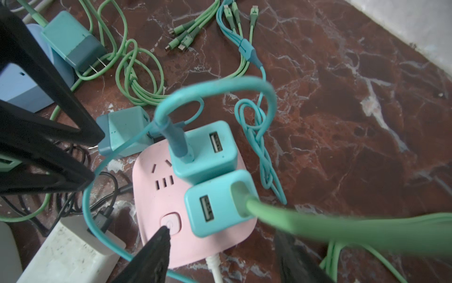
Query: If a depth cutoff kept only the closer of the light blue socket near (211,164) and the pink rounded power strip near (159,189), would the light blue socket near (211,164) be kept?
Result: yes
Query: With +z pointing forward from the camera, does the light blue socket near (211,164) have the greater z coordinate compared with the pink rounded power strip near (159,189)?
Result: no
